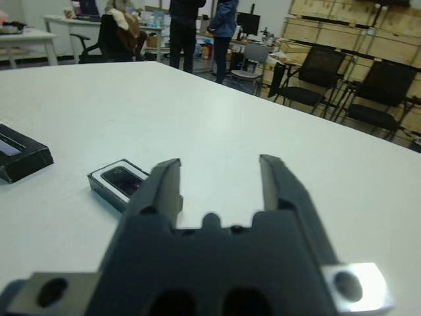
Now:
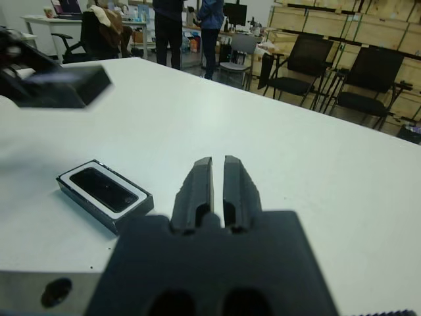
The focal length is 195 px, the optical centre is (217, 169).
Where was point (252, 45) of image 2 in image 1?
[264, 54]
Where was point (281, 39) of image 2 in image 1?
[293, 50]
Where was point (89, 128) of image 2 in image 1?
[113, 128]
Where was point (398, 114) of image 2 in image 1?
[409, 128]
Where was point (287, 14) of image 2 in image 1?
[300, 25]
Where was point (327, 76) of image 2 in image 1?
[338, 87]
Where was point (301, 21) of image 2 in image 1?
[314, 33]
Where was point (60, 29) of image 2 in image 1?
[79, 30]
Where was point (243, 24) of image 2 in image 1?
[256, 34]
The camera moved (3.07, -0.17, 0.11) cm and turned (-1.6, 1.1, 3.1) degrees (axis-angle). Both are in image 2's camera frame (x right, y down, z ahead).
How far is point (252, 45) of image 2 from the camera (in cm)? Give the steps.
Match in image 1: (264, 54)
Lens distortion: small
Without the rotation = (264, 54) rotated by (1.6, -1.1, -3.1) degrees = (254, 45)
Shift in x = 254 − 252 = 2 px, too small to triangulate
Estimated depth ≈ 245.1 cm
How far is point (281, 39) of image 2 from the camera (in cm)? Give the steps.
Match in image 1: (293, 50)
Lens distortion: small
Without the rotation = (293, 50) rotated by (1.6, -1.1, -3.1) degrees = (283, 39)
Shift in x = 283 − 281 = 2 px, too small to triangulate
Estimated depth ≈ 248.0 cm
